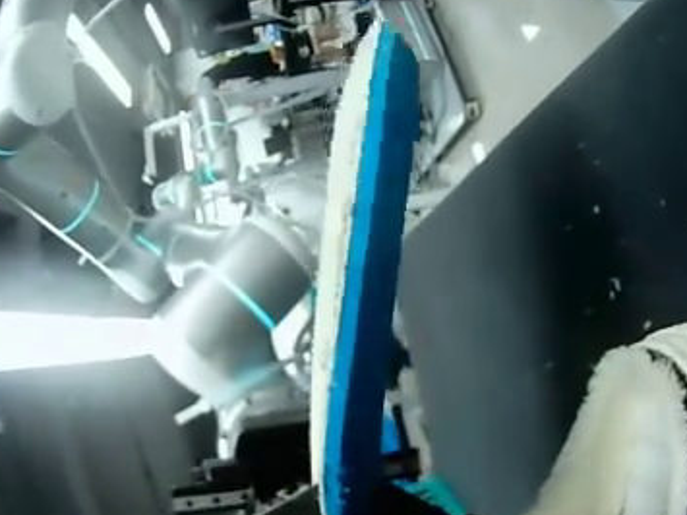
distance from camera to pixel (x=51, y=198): 44.2cm
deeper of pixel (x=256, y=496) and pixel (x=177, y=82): pixel (x=177, y=82)
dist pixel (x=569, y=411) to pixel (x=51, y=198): 60.6cm
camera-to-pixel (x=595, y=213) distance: 17.5cm
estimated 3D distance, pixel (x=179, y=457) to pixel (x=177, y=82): 481.2cm
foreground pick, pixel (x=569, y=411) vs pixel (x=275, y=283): pixel (x=569, y=411)
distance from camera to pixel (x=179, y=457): 414.2cm
